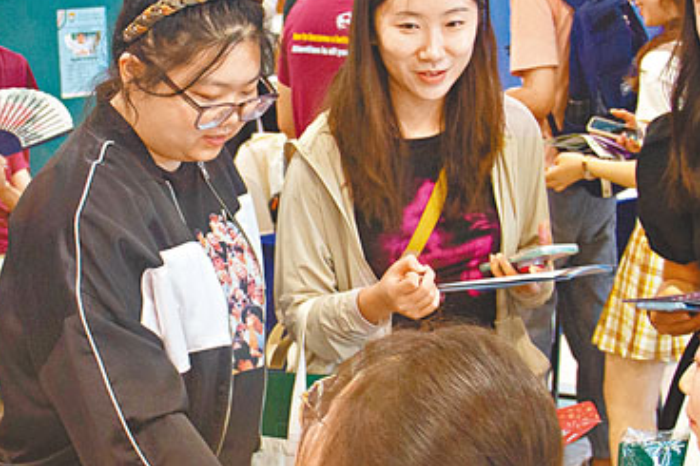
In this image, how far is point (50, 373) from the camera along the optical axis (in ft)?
6.09

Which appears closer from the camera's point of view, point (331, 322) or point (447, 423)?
point (447, 423)

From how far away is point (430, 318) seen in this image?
258 centimetres

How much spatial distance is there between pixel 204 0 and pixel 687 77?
1.08 m

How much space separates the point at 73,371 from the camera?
1.81 meters

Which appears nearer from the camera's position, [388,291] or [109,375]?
[109,375]

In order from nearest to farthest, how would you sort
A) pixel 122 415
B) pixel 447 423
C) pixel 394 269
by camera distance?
pixel 447 423, pixel 122 415, pixel 394 269

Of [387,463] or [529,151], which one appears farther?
[529,151]

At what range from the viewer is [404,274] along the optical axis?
236 centimetres

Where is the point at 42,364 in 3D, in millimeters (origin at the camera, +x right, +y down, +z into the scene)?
(-393, 168, 1876)

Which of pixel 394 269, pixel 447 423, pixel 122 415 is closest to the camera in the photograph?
pixel 447 423

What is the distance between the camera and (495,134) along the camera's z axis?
267cm

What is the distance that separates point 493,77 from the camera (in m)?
2.67

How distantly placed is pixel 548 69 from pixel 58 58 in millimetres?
2334

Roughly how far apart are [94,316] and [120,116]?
0.98 ft

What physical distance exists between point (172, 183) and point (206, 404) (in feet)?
0.99

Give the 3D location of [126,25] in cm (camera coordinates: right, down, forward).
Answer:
(-30, -28, 196)

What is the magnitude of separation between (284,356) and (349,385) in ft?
4.05

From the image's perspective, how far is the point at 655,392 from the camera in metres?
3.77

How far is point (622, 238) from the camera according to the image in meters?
4.90

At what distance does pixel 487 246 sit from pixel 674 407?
0.43 metres

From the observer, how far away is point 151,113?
193 cm

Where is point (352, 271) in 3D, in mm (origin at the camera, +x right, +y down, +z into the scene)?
(4, 67, 2593)
